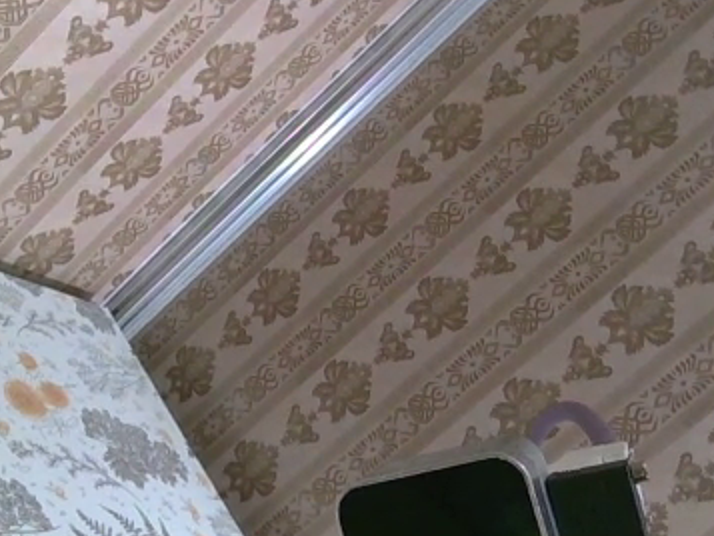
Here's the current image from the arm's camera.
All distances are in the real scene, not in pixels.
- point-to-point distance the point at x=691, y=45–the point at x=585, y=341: 0.31 metres.
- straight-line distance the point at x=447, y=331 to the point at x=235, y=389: 0.25 metres.
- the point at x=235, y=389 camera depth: 0.88 metres.
